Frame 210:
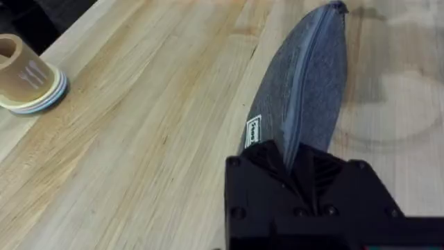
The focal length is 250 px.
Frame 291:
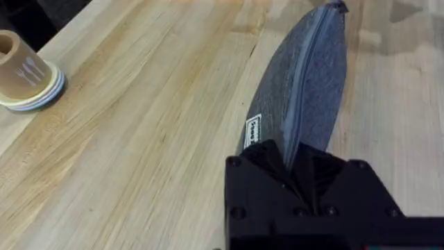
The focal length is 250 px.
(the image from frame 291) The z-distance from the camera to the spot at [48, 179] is 10.7in.
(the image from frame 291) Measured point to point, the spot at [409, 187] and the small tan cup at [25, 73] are 16.8in apart.
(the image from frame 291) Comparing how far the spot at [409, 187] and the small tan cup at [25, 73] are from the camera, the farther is the small tan cup at [25, 73].
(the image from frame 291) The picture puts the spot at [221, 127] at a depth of 11.5in.
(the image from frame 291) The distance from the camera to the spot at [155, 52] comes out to 14.5in.
